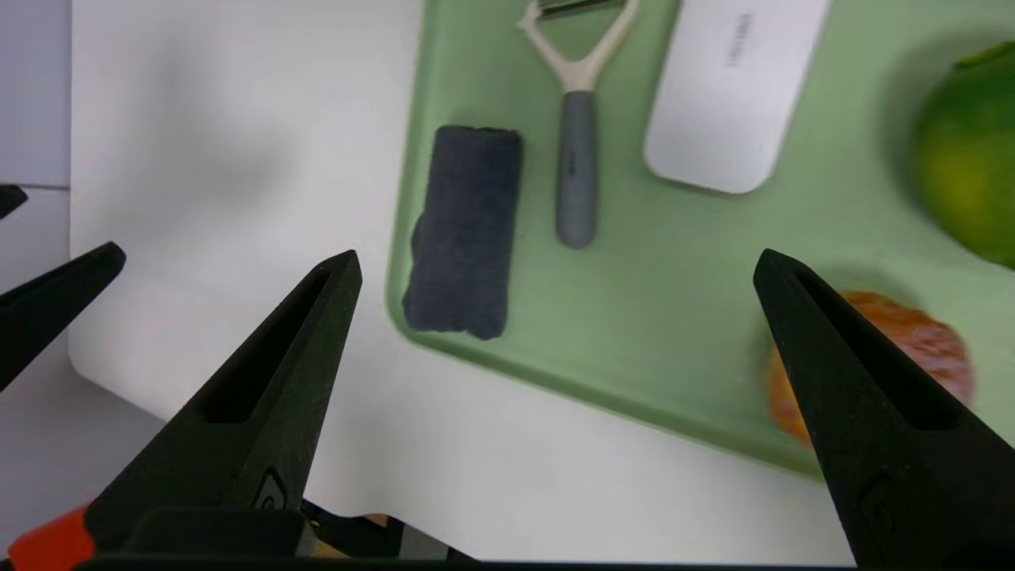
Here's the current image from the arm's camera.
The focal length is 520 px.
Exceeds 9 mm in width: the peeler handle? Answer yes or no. Yes.
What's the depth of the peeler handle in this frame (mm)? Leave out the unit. 281
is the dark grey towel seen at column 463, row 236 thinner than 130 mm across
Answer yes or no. Yes.
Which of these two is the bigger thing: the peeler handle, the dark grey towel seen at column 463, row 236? dark grey towel
